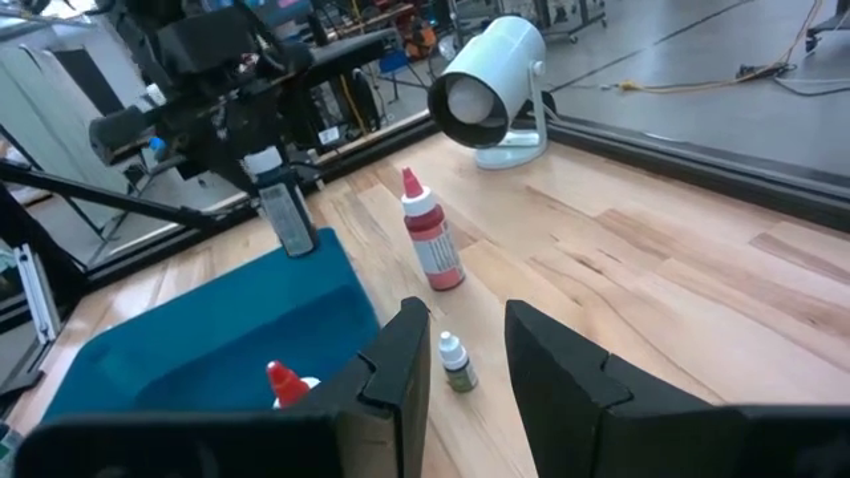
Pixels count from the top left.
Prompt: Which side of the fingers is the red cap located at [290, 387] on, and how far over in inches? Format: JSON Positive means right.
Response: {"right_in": -3.0}

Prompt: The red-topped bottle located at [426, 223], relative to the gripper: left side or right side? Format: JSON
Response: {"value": "left"}

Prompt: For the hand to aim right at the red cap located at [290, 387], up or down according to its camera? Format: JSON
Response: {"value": "down"}

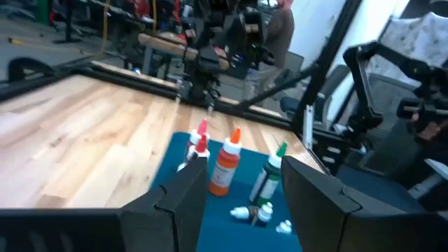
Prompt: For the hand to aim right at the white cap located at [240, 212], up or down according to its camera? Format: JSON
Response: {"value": "down"}

